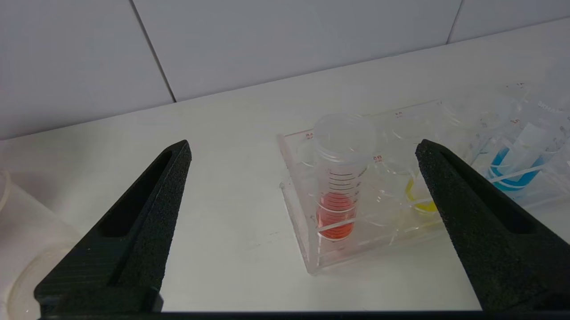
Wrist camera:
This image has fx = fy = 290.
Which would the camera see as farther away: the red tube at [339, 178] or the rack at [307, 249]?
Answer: The rack is deeper.
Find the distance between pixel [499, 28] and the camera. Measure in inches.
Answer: About 16.8 inches from the camera.
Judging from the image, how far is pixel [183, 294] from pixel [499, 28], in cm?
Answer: That's roughly 54.3 centimetres.
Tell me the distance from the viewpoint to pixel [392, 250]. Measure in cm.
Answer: Maybe 23.0 centimetres.
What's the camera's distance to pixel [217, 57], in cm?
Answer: 34.9 centimetres, roughly.
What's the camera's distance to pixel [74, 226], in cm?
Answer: It's about 26.5 centimetres away.
